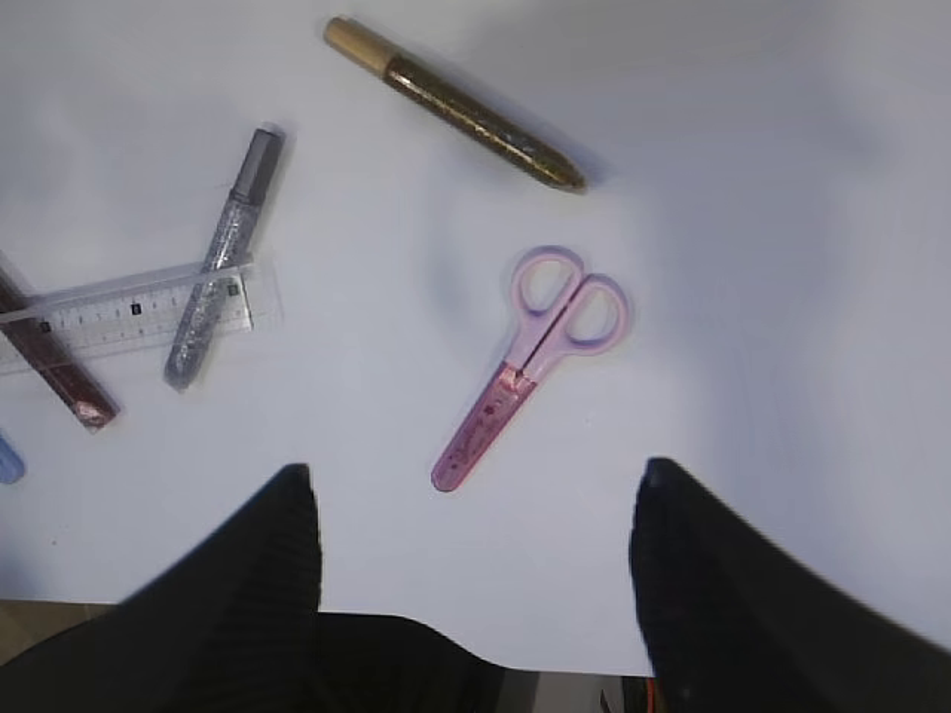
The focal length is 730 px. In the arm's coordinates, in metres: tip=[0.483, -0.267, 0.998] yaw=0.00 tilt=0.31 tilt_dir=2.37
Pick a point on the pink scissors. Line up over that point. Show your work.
Pink scissors: at (528, 366)
Going straight down, the gripper lands at: (565, 291)
Gap right in the picture ≈ -0.016 m
Gap up in the picture ≈ -0.033 m
Picture right, in the arm's axes = (cos(yaw), sin(yaw)) = (cos(0.00), sin(0.00)) = (1.000, 0.000)
Picture up, in the arm's axes = (-sin(yaw), cos(yaw)) = (0.000, 1.000)
Move = gap right · picture right + gap up · picture up = -0.016 · (1.000, 0.000) + (-0.033) · (0.000, 1.000) = (-0.016, -0.033) m
Goal = tip + move = (0.483, -0.267) + (-0.016, -0.033) = (0.467, -0.300) m
Distance to move = √((-0.016)² + (-0.033)²) = 0.037 m
Lined up already (within 0.02 m)? 0.037 ≥ 0.02, so no
